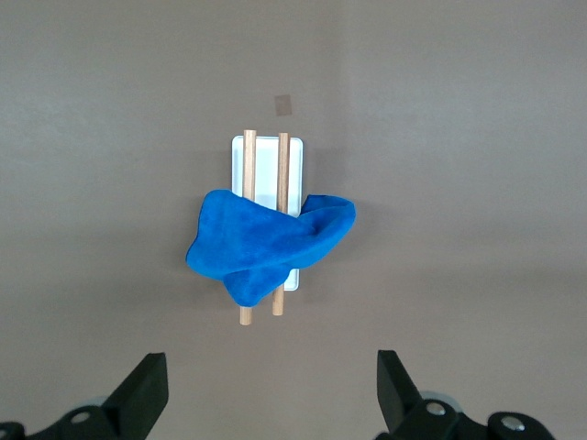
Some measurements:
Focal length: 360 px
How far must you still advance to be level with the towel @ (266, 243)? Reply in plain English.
I'd say 24.7 cm.
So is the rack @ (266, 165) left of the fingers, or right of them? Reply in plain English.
Hmm, left.
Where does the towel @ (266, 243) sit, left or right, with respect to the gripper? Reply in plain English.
For the towel @ (266, 243), it's left.
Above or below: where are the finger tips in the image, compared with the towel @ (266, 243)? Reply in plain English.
In the image, the finger tips are below the towel @ (266, 243).
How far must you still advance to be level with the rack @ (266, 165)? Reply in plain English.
Around 30.5 cm to go.
